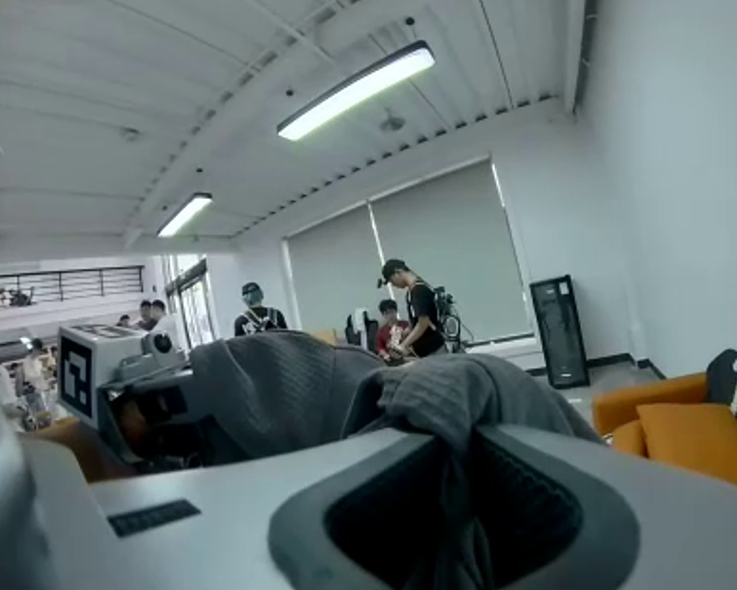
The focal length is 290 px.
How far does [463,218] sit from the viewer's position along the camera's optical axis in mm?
3050

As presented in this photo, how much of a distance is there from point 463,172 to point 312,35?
7.056 ft

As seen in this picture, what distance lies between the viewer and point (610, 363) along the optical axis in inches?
83.44

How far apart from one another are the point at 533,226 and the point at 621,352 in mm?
1578

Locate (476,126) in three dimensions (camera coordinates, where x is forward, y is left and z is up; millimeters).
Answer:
(2695, -1069, 1846)

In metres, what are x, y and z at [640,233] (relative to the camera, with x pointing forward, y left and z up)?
(1.455, -1.940, 0.452)

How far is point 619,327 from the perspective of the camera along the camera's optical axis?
204.8 cm

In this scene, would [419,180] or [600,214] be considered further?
[419,180]

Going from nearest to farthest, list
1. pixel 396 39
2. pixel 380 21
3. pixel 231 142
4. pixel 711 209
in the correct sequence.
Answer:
pixel 711 209 → pixel 380 21 → pixel 396 39 → pixel 231 142

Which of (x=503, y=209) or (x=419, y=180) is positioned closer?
(x=503, y=209)

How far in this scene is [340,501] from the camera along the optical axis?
2.77 inches

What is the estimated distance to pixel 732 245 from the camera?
51.6 cm

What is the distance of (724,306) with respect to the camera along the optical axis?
0.620m

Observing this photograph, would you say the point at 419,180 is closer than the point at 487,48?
No

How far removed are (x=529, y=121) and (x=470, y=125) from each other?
25.67 inches

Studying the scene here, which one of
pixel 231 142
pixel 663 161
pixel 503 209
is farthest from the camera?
pixel 503 209

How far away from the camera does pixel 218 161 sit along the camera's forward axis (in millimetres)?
2683

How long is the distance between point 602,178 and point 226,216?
4.723 meters

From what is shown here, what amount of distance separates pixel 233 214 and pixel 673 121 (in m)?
4.760

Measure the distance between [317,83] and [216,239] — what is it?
3.705 metres

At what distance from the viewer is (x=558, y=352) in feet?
6.928

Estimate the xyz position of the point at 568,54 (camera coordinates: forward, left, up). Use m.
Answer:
(1.344, -1.285, 1.774)

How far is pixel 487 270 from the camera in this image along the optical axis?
2933mm
